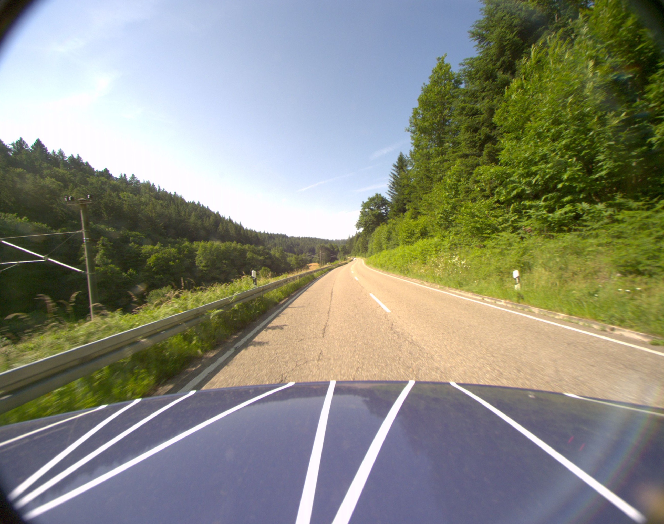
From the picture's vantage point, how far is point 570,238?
26.5 ft

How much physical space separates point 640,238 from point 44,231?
121096 mm

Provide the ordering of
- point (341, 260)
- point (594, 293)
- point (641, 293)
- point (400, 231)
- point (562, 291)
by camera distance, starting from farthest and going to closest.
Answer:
1. point (341, 260)
2. point (400, 231)
3. point (562, 291)
4. point (594, 293)
5. point (641, 293)

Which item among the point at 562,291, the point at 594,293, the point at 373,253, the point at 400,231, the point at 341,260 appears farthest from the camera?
the point at 341,260

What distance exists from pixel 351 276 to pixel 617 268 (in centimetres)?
1877

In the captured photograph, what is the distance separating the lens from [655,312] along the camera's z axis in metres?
4.29

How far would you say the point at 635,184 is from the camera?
7486 mm

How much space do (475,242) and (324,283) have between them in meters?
10.2

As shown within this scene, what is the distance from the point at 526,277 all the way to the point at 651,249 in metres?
2.66

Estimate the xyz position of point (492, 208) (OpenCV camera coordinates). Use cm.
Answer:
(925, -324, 1353)

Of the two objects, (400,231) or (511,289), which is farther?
(400,231)

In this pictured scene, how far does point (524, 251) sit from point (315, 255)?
58362mm

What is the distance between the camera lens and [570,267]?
7154 mm

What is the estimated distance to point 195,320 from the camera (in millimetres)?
4296

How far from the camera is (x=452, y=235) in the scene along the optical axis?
18.7m

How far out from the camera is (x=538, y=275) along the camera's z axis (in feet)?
25.0

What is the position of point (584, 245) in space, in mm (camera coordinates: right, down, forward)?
(8563, -644, 7940)

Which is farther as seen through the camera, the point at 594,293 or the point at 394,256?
the point at 394,256

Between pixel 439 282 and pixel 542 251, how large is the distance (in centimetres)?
497

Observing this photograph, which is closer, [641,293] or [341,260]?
[641,293]

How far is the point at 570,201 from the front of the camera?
26.9 ft

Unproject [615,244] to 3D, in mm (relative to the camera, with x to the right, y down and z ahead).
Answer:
(7753, -553, 6410)

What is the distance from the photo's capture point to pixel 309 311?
783 centimetres
